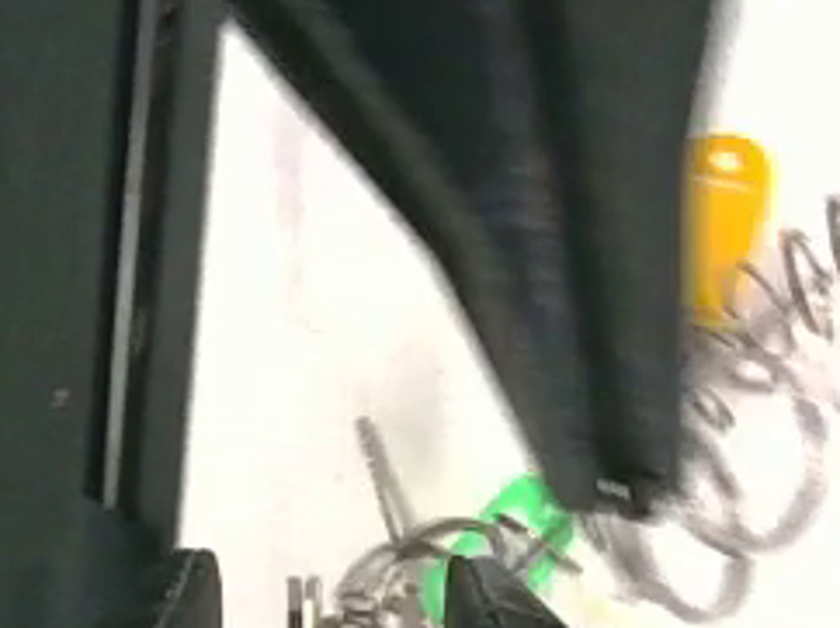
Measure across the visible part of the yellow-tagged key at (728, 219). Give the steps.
Physical size ~ 3.6 cm
Endpoints: (728, 137), (728, 296)
Apparent size = 296 - 137 = 159 px
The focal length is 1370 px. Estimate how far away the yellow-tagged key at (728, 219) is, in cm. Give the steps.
Depth = focal length * physical size / apparent size = 1370 * 3.6 / 159 = 31.0 cm
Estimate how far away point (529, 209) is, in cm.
10.2
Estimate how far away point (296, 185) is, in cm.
32.8
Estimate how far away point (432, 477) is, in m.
0.323
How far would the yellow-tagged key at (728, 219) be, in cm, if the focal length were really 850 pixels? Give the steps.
Depth = focal length * physical size / apparent size = 850 * 3.6 / 159 = 19.2 cm
